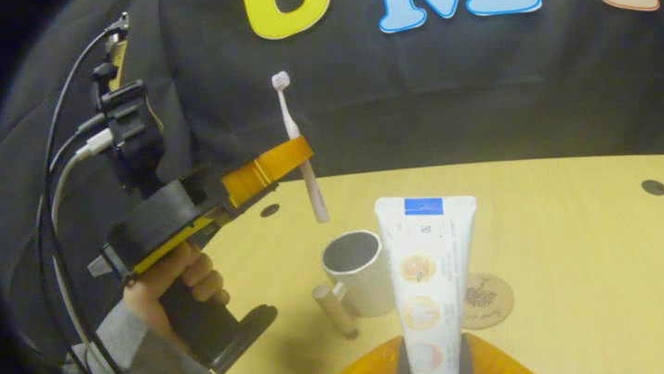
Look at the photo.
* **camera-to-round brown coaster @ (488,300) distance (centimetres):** 27.8
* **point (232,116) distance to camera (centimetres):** 95.1
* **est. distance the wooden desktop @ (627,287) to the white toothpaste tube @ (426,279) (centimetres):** 33.0
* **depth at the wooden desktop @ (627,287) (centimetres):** 19.8
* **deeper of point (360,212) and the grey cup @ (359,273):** point (360,212)
